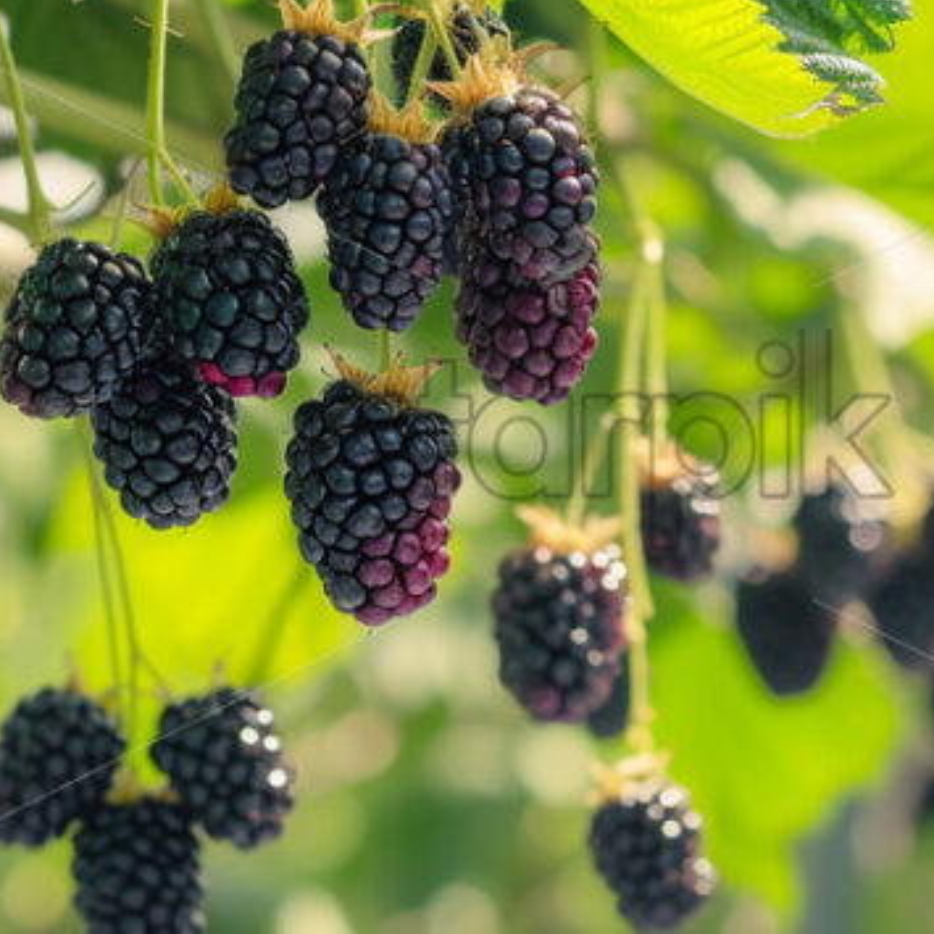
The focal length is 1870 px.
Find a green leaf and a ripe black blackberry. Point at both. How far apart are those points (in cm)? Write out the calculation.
Green leaf: at (764, 748), depth ≈ 35.9 cm
Ripe black blackberry: at (372, 490), depth ≈ 20.8 cm
Offset in the image plane ≈ 7.6 cm
Depth offset = 35.9 − 20.8 = 15.1 cm
Distance = √(offset in the image plane² + depth offset²) = √(7.6² + 15.1²) = 16.9 cm
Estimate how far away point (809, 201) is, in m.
0.329
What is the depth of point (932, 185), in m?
0.310
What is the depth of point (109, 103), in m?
0.226
